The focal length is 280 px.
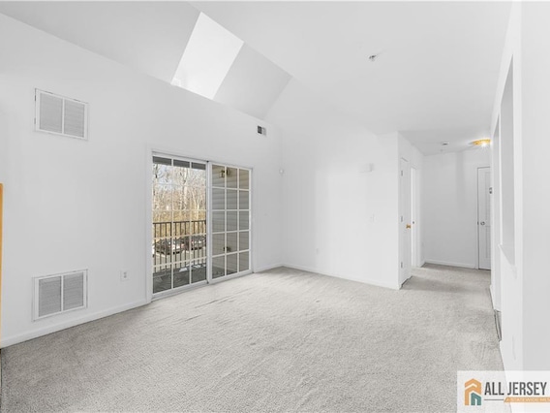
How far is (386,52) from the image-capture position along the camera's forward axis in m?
2.08

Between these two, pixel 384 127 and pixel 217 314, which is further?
pixel 384 127

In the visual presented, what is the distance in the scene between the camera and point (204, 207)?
4.24 m

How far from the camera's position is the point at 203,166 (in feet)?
13.9

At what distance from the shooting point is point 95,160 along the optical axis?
297 cm

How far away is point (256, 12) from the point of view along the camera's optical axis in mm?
1652

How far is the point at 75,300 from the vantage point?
9.28 feet

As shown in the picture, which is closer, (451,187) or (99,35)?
(99,35)

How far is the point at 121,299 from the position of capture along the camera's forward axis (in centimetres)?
320

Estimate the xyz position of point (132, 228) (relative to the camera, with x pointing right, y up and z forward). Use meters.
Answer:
(-1.71, -0.26, 3.30)

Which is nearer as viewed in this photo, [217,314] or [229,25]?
[229,25]

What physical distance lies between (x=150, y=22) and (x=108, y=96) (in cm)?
107

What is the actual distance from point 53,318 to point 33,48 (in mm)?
2570

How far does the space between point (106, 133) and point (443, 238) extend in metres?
6.16

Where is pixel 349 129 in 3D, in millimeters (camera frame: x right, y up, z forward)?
(1248, 1300, 4718)

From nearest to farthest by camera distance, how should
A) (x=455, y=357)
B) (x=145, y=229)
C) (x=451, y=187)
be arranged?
(x=455, y=357) → (x=145, y=229) → (x=451, y=187)

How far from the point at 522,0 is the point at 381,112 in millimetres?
2062

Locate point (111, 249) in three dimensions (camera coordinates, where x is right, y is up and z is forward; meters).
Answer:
(-1.85, -0.49, 3.12)

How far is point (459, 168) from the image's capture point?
219 inches

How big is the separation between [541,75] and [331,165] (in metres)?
3.65

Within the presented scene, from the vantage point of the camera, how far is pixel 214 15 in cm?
170

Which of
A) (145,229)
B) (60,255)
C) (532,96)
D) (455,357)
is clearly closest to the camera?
(532,96)

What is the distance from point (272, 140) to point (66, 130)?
11.1 feet
